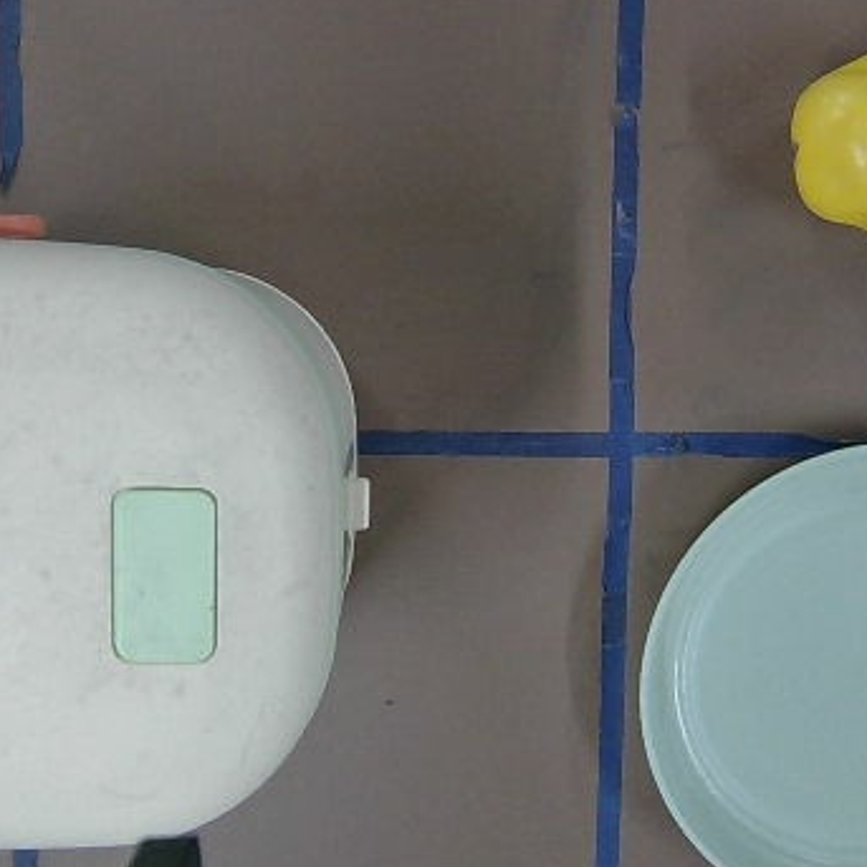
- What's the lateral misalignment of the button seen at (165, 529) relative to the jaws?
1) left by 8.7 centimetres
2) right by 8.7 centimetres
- 1) left by 8.7 centimetres
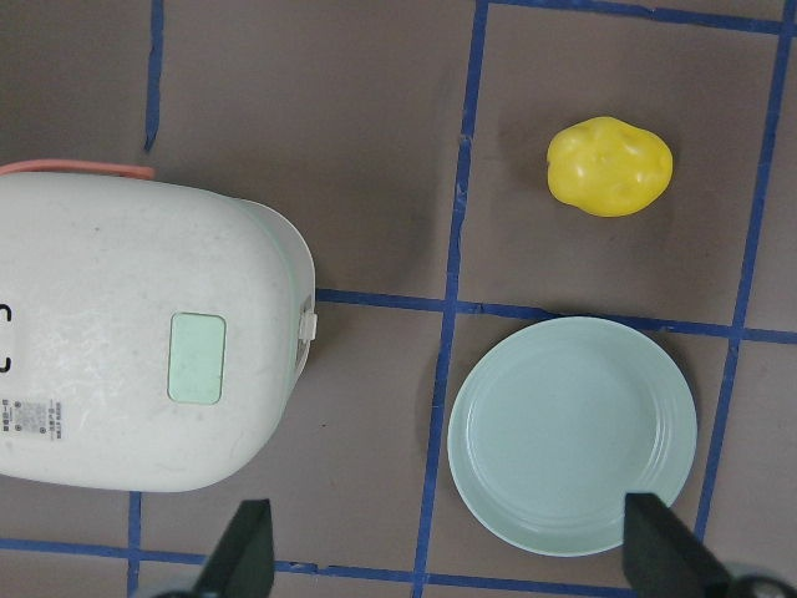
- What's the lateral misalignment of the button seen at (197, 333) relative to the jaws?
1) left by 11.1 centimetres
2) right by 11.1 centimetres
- 1) left by 11.1 centimetres
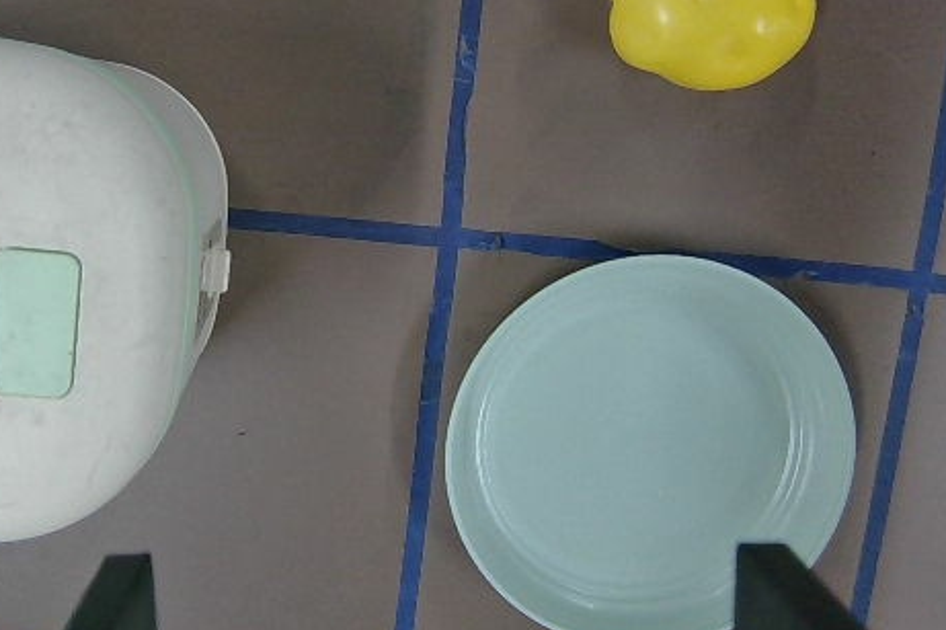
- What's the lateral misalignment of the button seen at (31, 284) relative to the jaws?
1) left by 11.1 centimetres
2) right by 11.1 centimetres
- 1) left by 11.1 centimetres
